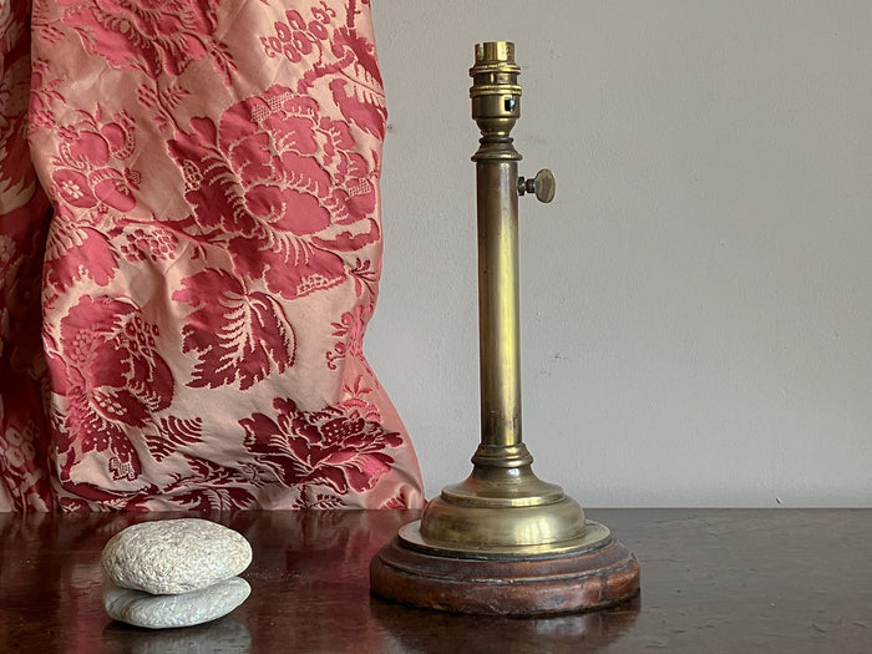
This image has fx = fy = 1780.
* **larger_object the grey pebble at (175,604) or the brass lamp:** brass lamp
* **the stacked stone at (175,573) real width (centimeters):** 9.2
